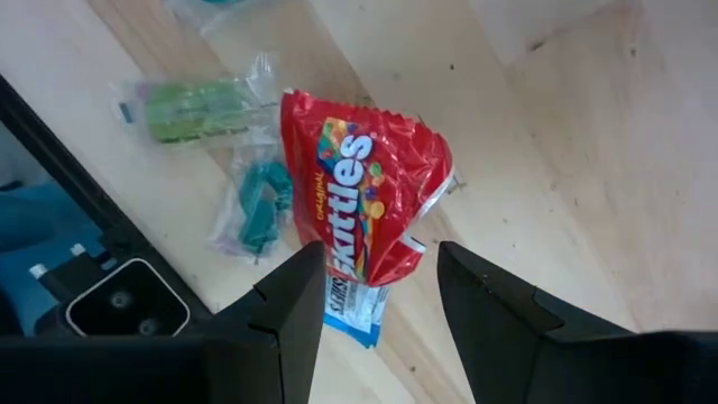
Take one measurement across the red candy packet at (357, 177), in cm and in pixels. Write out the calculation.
Physical span ≈ 6.4 cm
Opposite edges: (335, 276), (373, 107)
Apparent span = √((373 - 335)² + (276 - 107)²) = 173 px
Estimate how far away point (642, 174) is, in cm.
13.3
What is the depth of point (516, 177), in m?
0.142
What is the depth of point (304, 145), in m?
0.129
